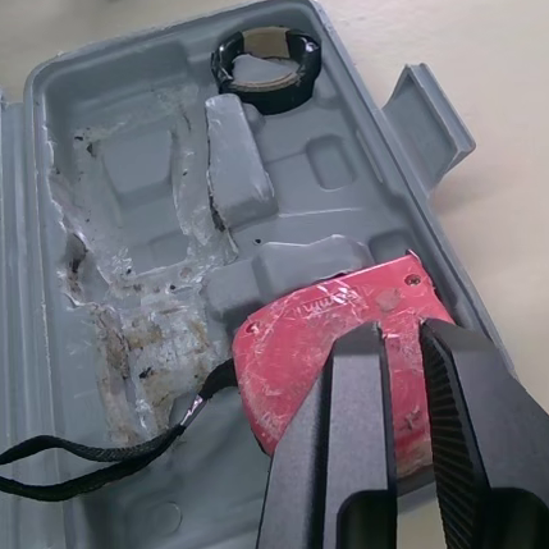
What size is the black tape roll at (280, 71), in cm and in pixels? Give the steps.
Actual size ~ 4.3 cm
Edge pixels: (213, 71), (319, 71)
Size in the image = 319 - 213 = 106 px
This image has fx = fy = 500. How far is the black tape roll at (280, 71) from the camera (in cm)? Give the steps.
Distance = focal length * actual size / size in the image = 500 * 4.3 / 106 = 20.3 cm
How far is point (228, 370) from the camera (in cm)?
14.5
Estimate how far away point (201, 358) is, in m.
0.158
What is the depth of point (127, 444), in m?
0.139
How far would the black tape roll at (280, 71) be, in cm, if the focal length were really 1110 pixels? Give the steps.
Distance = focal length * actual size / size in the image = 1110 * 4.3 / 106 = 45.0 cm
